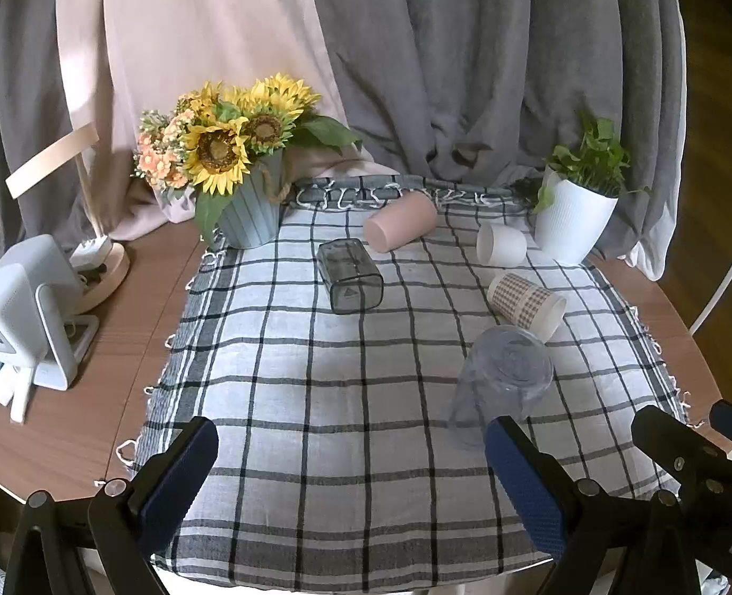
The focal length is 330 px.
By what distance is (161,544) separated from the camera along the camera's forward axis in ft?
0.170

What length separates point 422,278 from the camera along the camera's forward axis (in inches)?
18.26

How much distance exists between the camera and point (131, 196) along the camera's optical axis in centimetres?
57.3

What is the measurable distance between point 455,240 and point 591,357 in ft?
0.952

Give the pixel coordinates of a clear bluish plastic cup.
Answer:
(501, 385)

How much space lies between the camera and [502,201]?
0.615m

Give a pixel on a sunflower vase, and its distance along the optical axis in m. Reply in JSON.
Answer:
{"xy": [248, 204], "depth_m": 0.450}

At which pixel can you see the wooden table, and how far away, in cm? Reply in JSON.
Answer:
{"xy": [105, 370], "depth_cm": 33.6}

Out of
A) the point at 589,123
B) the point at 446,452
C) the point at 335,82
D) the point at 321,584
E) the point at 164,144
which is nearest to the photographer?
the point at 321,584

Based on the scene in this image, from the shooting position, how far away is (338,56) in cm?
47.4

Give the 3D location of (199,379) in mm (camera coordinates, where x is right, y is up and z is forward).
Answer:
(-191, -92, 332)

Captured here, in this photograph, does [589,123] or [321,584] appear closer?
[321,584]

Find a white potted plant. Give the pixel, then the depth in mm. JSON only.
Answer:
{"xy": [575, 215], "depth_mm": 439}

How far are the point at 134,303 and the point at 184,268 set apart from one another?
10.6 centimetres

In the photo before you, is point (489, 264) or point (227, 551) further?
point (489, 264)

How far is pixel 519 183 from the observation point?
60.6 cm

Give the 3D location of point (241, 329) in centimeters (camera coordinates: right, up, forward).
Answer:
(-15.5, -3.8, 38.5)

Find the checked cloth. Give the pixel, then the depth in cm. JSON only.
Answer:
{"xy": [334, 390], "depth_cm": 33.1}

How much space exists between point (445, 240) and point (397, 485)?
0.395 m

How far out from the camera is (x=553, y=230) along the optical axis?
490 mm

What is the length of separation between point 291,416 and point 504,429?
25.6 centimetres

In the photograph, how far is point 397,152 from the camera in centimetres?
61.9
